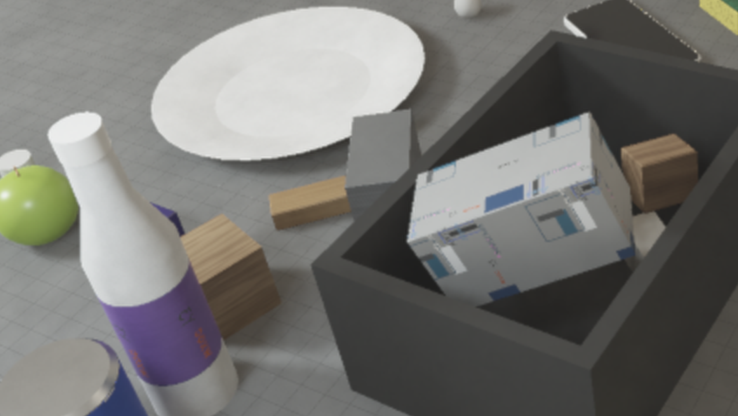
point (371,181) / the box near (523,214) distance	8.7 inches.
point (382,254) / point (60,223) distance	13.4 inches.
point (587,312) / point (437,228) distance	6.2 inches.
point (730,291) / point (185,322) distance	14.8 inches.
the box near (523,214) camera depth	25.9 inches.
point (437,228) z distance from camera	26.6 inches.
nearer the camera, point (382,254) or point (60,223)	Point (382,254).
